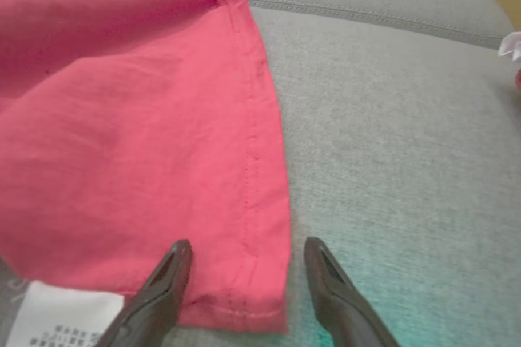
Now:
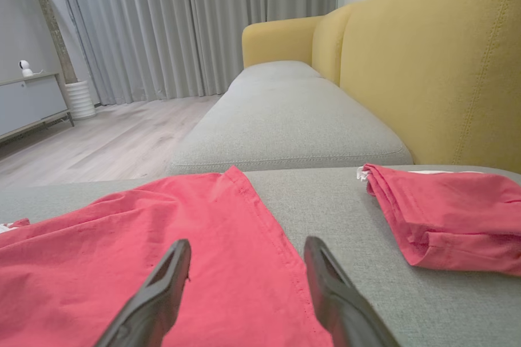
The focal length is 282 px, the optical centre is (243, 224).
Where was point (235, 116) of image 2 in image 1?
out of view
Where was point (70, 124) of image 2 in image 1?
out of view
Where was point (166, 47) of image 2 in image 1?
out of view
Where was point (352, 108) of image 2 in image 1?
out of view
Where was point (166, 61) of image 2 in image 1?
out of view
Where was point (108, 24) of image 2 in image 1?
out of view
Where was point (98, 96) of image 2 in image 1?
out of view
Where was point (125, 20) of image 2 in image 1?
out of view
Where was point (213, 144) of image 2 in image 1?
out of view
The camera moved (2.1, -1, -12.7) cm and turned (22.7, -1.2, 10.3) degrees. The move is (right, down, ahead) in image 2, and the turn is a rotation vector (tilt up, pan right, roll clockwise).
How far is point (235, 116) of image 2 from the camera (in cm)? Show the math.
In image 1: out of view, so can't triangulate
Estimated depth: about 79.2 cm
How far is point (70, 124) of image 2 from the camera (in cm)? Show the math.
In image 1: out of view, so can't triangulate
Estimated depth: about 289.2 cm
